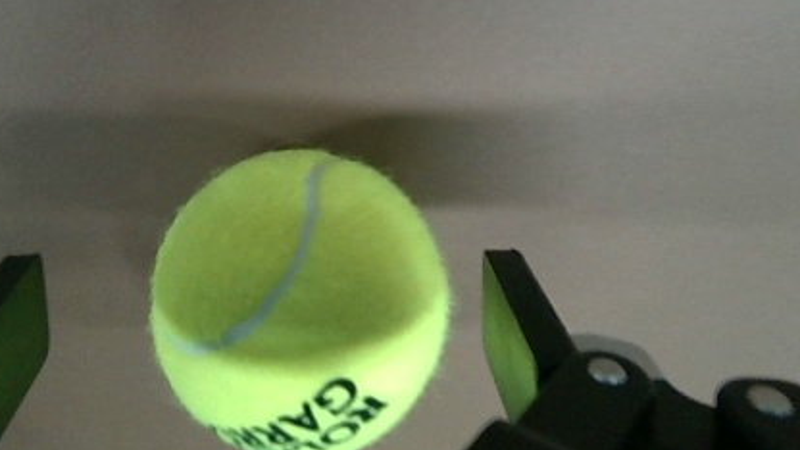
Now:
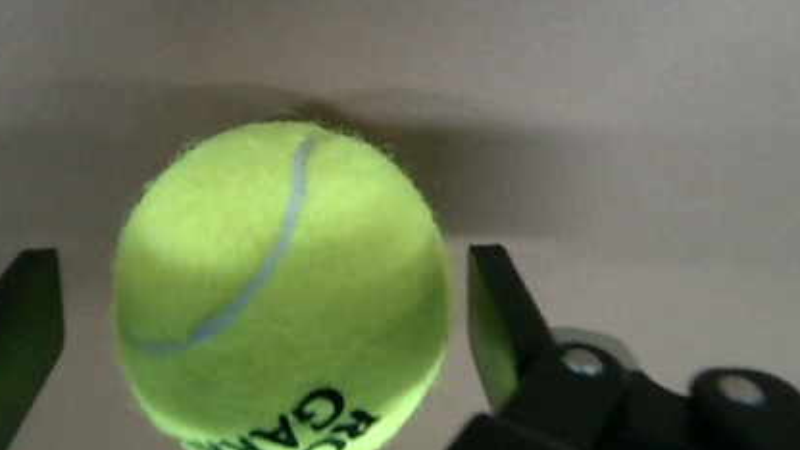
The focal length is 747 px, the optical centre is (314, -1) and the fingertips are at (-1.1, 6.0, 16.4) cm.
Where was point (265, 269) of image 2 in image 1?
[287, 279]
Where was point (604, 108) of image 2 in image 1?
[594, 89]
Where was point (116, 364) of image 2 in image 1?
[158, 365]
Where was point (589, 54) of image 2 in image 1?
[580, 41]
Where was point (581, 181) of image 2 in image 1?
[572, 156]
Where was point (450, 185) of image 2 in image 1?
[445, 164]
